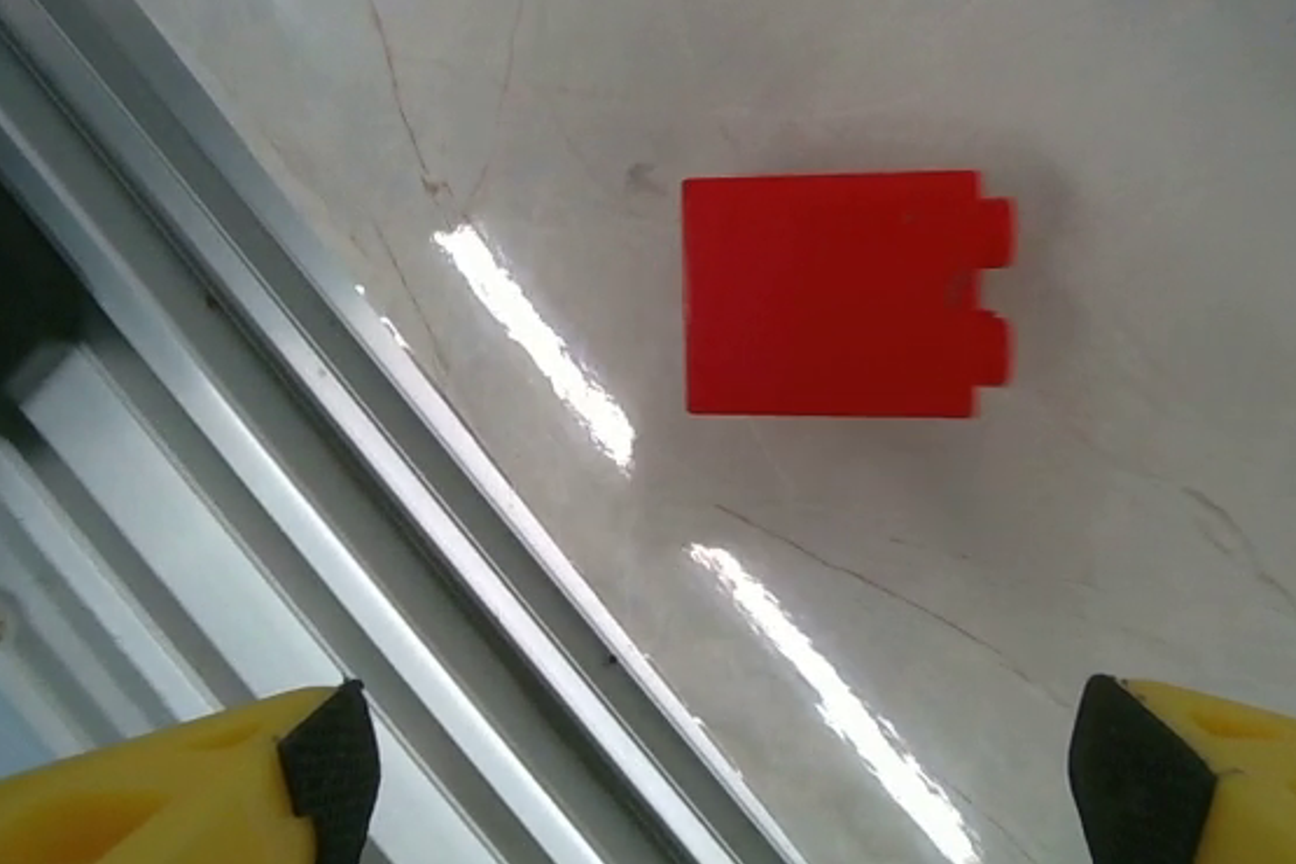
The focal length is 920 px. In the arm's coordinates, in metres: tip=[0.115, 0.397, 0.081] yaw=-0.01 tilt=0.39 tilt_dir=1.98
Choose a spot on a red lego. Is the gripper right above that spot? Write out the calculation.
Red lego: pixel (837, 293)
Spot straight below the gripper: (785, 551)
Offset right in the picture ≈ 0.010 m
Offset up in the picture ≈ 0.044 m
Picture right, in the arm's axes = (cos(yaw), sin(yaw)) = (cos(-0.01), sin(-0.01)) = (1.000, -0.010)
Picture up, in the arm's axes = (-sin(yaw), cos(yaw)) = (0.010, 1.000)
Move = offset right · picture right + offset up · picture up = 0.010 · (1.000, -0.010) + 0.044 · (0.010, 1.000) = (0.010, 0.044) m
Target = tip + move = (0.115, 0.397) + (0.010, 0.044) = (0.125, 0.441) m
Length of the move = √(0.010² + 0.044²) = 0.045 m
Lined up (within 0.02 m)? 0.045 ≥ 0.02, so no
